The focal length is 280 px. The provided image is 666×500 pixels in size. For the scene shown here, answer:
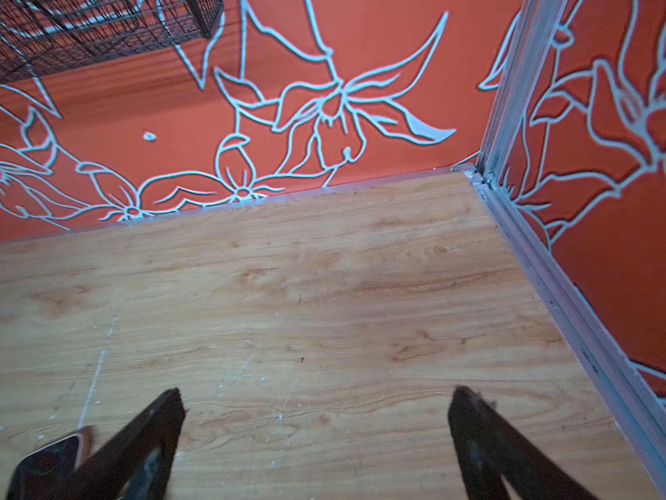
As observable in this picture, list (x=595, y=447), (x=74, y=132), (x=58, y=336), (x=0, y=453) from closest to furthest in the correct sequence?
(x=595, y=447), (x=0, y=453), (x=58, y=336), (x=74, y=132)

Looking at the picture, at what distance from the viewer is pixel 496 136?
480 millimetres

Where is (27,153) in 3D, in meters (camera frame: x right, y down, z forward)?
(-0.524, -0.154, 0.445)

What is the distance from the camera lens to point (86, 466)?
0.061 meters

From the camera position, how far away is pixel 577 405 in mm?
277

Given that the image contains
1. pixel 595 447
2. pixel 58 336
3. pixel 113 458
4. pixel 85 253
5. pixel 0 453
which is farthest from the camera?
pixel 85 253

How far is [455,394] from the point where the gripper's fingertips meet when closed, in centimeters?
4.7

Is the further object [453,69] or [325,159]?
[325,159]

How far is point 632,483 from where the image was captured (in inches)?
9.58

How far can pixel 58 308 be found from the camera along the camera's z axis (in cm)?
41.6

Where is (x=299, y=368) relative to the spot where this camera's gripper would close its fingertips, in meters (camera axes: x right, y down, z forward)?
(-0.033, 0.079, 0.228)

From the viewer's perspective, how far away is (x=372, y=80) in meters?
0.416

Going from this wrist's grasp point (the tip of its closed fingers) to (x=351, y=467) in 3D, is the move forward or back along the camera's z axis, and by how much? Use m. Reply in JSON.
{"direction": "forward", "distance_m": 0.169}

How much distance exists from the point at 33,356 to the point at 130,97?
373 mm

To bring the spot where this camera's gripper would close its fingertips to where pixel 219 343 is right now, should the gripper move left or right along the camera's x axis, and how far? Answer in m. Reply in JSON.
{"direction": "left", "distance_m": 0.138}

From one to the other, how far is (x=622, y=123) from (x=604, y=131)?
0.020m

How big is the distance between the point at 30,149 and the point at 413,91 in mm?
640

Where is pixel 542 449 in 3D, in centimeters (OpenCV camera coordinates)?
(18.2, 16.2, 26.1)

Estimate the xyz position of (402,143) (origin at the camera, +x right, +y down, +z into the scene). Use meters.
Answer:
(0.119, -0.175, 0.493)

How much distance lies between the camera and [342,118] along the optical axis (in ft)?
1.483

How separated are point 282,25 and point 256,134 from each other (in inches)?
6.00

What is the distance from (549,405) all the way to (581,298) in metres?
0.164

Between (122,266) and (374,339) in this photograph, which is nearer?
(374,339)

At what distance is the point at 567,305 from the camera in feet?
1.182

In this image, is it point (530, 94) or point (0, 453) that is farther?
point (530, 94)

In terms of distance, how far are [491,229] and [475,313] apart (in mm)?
132

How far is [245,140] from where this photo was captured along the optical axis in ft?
1.524
